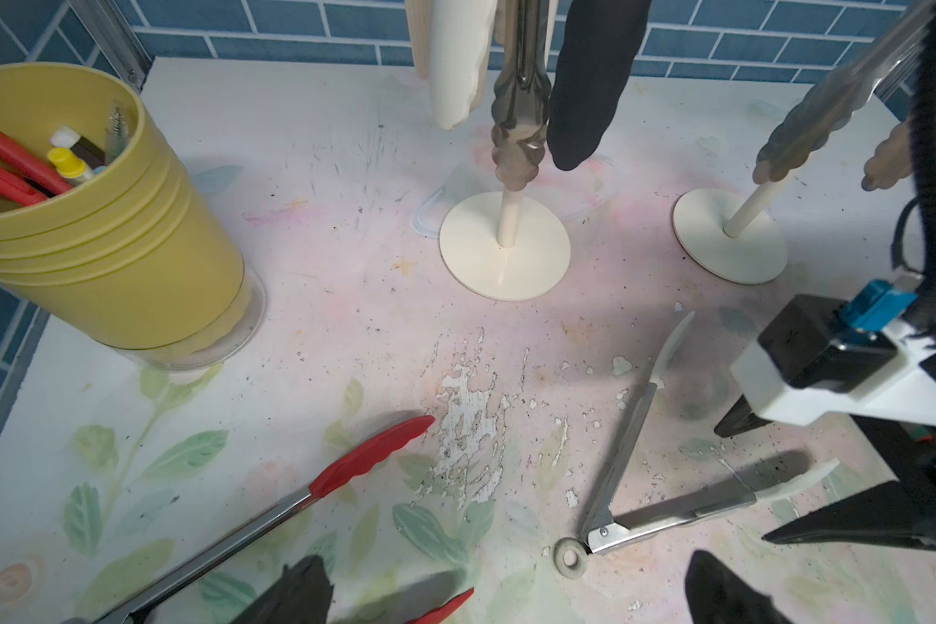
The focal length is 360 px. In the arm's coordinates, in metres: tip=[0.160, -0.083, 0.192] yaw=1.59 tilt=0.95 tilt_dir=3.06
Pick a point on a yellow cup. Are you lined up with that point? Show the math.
Yellow cup: at (120, 255)
Spot straight below the gripper: (468, 553)
Error right in the picture ≈ -0.200 m
Error up in the picture ≈ 0.135 m
Picture right, in the arm's axes = (cos(yaw), sin(yaw)) = (cos(1.59), sin(1.59)) = (-0.019, 1.000)
Picture up, in the arm's axes = (-sin(yaw), cos(yaw)) = (-1.000, -0.019)
Move = error right × picture right + error up × picture up = -0.200 × (-0.019, 1.000) + 0.135 × (-1.000, -0.019) = (-0.131, -0.203) m
New position = tip + move = (0.160, -0.083) + (-0.131, -0.203) = (0.029, -0.286) m
Length of the move = √((-0.131)² + (-0.203)²) = 0.242 m
Lined up (within 0.02 m)? 0.242 ≥ 0.02, so no
